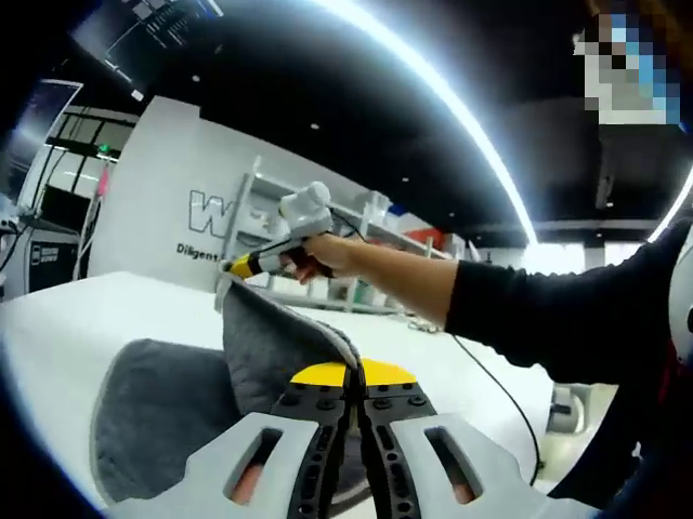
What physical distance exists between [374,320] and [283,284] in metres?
1.554

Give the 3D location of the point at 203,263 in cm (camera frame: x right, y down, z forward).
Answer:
(-169.5, 5.2, 226.0)

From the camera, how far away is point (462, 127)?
210.0cm

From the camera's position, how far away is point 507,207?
138.20 inches

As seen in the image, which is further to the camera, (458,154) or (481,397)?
(458,154)

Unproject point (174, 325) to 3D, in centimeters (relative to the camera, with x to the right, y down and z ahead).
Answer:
(-37.8, 14.5, 37.4)

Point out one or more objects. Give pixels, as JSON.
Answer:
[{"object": "grey towel", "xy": [162, 406]}, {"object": "white worktop", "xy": [65, 314]}]

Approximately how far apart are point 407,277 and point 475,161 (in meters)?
3.186

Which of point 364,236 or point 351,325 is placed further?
point 364,236

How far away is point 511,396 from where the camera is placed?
30.6 cm

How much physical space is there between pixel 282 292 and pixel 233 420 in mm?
2372

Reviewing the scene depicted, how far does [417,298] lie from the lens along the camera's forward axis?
0.280 meters

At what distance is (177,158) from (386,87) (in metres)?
2.445

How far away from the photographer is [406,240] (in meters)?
3.477

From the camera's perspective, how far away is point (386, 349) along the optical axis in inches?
25.07

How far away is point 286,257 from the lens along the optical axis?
0.329m

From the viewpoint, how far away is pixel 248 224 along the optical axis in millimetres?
2186

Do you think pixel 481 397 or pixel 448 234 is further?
pixel 448 234
